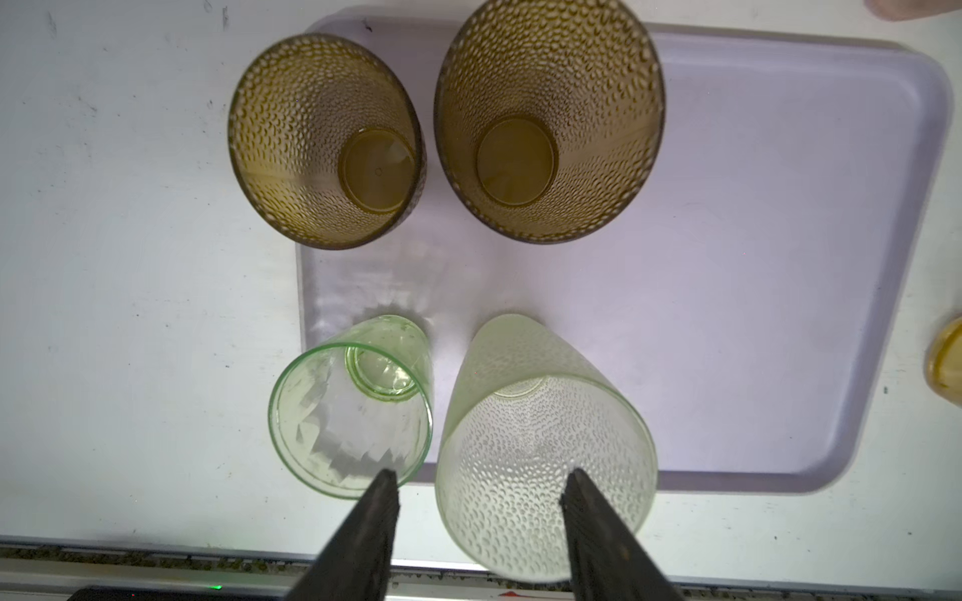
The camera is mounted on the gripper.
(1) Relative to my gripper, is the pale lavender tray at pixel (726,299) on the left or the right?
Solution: Should be right.
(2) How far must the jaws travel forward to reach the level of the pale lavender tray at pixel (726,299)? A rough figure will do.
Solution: Roughly 0.14 m.
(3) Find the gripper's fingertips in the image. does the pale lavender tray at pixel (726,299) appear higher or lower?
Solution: In the image, the pale lavender tray at pixel (726,299) appears higher than the gripper's fingertips.
